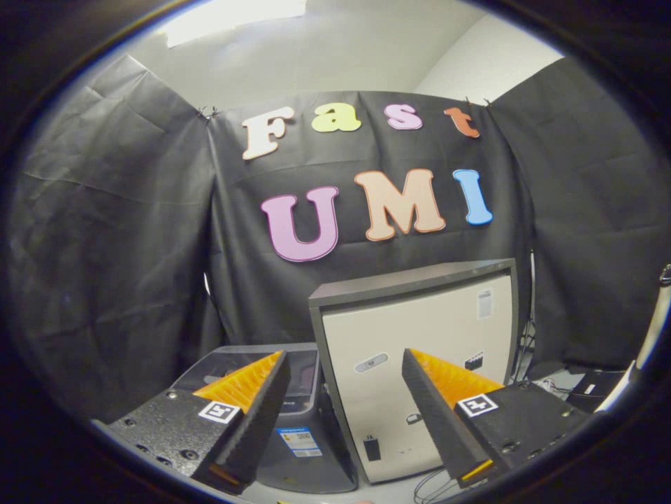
the camera and pixel <309, 105> less than 780 millimetres apart? (Y/N)
N
Distance of pixel <210, 295> from camera < 340 millimetres? (Y/N)
N
Camera distance of pixel <168, 345>?
484 millimetres
How far are pixel <497, 148> and pixel <289, 190> from each other?
1131 millimetres
What is the Euclidean distance between pixel <416, 151> and pixel <393, 141>?
118 millimetres
